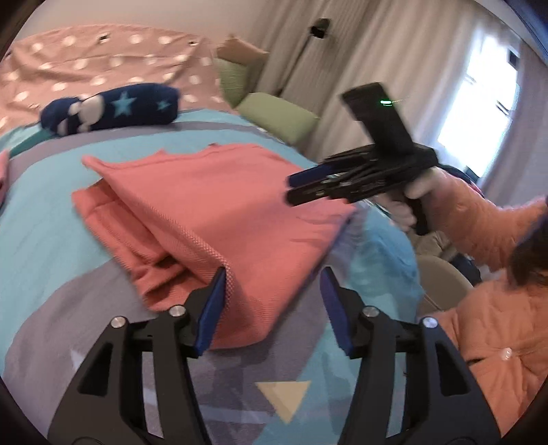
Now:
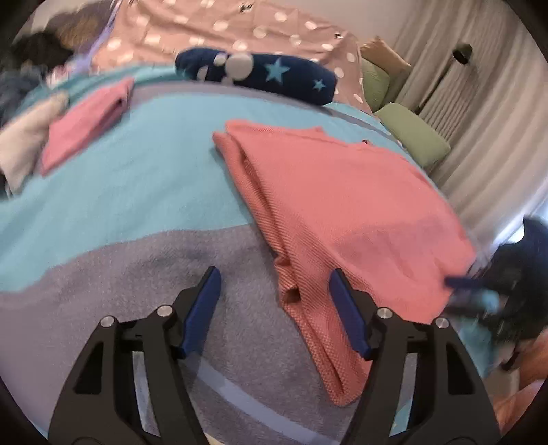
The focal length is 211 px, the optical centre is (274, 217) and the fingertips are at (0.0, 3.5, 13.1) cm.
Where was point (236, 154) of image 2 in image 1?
[90, 207]
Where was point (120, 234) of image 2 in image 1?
[35, 304]
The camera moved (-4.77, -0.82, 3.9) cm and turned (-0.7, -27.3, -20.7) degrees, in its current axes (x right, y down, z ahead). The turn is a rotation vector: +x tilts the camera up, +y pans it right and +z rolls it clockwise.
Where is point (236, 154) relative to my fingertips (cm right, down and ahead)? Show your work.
Same point in image 1: (90, 207)
Lens distortion: too large to triangulate
Depth by eye ≈ 17.4 cm
Right of the camera ≈ -3.3 cm
Down from the camera ≈ -5.4 cm
From the fingertips = (right, down, depth) - fingertips = (-3.3, -5.4, 17.4) - (0.0, 3.5, 13.1) = (-3.3, -8.9, 4.3) cm
Is that point where the fingertips would close? no
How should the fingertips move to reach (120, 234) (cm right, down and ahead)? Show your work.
Same point in image 1: (35, 304)
Lens distortion: too large to triangulate
Depth by eye ≈ 11.3 cm
Right of the camera ≈ -10.2 cm
Down from the camera ≈ 1.2 cm
From the fingertips = (right, down, depth) - fingertips = (-10.2, 1.2, 11.3) - (0.0, 3.5, 13.1) = (-10.2, -2.3, -1.8) cm
Is that point where the fingertips would close? no
